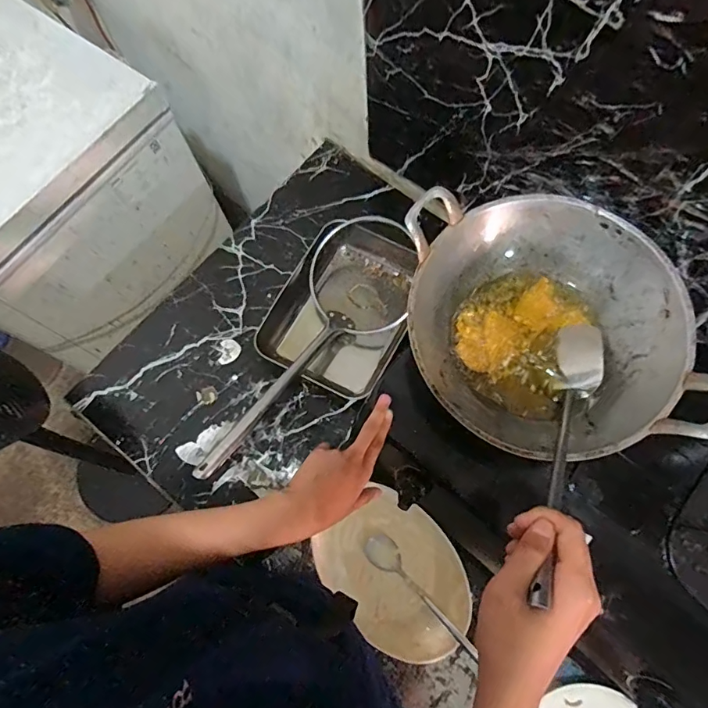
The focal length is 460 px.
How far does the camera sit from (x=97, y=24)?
111.4 cm

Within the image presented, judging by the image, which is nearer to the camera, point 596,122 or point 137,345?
point 596,122

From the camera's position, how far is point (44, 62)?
33.45 inches

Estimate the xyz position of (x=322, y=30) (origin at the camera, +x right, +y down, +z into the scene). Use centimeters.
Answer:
(-4.1, -43.7, 67.4)

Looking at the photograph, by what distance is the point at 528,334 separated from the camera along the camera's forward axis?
543 millimetres

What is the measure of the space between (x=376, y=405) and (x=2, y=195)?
2.187 ft

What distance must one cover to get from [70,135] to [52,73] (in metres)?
0.157

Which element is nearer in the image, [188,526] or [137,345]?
[188,526]

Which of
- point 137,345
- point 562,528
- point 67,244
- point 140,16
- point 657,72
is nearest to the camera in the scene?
point 562,528

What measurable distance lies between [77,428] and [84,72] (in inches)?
42.39

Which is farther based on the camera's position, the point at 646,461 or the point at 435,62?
the point at 435,62

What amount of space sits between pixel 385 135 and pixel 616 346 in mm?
458

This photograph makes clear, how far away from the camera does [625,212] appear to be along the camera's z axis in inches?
20.34

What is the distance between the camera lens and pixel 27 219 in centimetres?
76.8

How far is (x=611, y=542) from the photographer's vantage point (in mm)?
493

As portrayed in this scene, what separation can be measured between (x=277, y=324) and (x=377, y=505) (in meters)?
0.304

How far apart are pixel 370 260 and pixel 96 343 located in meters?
0.650

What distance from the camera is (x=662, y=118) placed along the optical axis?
0.424 meters

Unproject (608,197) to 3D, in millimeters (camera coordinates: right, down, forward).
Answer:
(287, -173, 522)

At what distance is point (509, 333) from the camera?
543 mm

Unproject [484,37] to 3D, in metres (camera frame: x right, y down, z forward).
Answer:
(0.135, -0.320, 0.495)

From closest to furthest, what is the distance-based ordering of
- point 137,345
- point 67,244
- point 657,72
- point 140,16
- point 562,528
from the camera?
point 562,528, point 657,72, point 137,345, point 67,244, point 140,16

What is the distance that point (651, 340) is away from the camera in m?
0.498
